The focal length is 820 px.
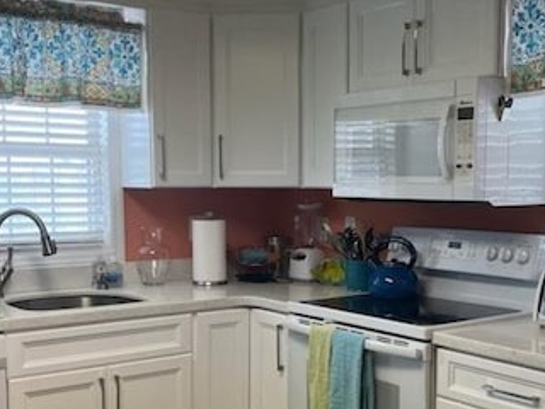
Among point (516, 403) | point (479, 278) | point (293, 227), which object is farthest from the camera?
point (293, 227)

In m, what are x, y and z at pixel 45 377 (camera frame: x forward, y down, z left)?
(2.98, 0.63, 0.83)

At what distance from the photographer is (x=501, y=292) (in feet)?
10.5

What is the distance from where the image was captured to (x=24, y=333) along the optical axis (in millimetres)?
2927

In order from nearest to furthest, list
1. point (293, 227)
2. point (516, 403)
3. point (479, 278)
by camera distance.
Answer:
point (516, 403), point (479, 278), point (293, 227)

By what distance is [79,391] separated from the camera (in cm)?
306

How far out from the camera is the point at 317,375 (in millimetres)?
2958

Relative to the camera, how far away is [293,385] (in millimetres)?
3215

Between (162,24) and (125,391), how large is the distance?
1632mm

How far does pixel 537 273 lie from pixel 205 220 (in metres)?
1.52

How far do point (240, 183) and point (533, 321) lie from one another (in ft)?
5.16

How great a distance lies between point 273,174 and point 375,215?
0.51 metres

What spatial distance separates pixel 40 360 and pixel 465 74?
1876 mm

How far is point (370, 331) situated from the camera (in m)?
2.83

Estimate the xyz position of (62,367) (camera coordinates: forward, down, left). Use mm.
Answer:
(3015, 603, 778)

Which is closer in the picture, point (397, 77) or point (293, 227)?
point (397, 77)

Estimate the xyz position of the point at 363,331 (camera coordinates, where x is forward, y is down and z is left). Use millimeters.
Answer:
(2858, 448, -322)

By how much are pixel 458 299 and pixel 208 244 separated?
1.16 m

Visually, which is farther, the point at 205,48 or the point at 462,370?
the point at 205,48

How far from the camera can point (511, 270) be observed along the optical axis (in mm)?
3105

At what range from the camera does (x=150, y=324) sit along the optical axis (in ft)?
10.6

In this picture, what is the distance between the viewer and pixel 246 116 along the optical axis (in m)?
3.84

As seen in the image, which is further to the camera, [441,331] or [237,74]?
[237,74]
